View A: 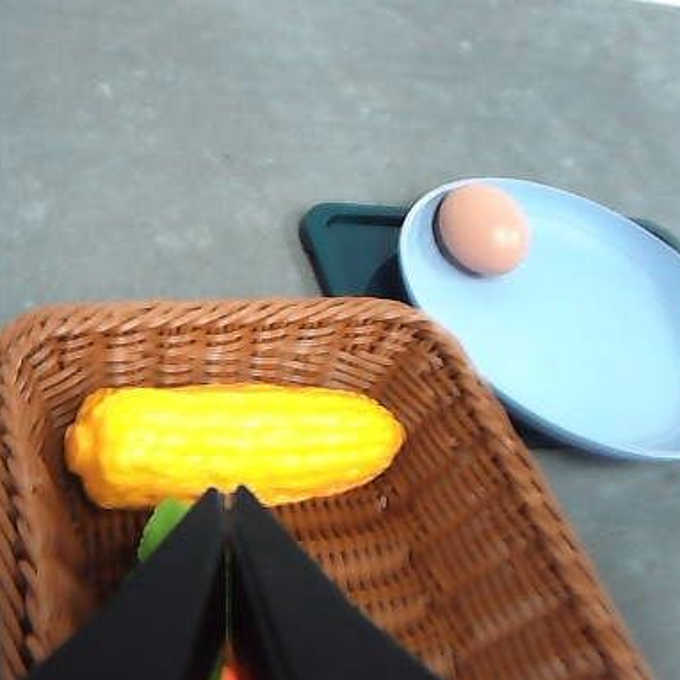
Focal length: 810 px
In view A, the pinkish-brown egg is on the right.
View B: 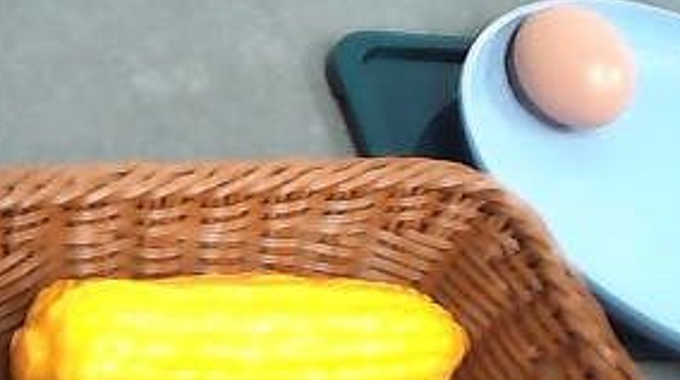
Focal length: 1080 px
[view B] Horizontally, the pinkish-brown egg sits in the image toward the right.
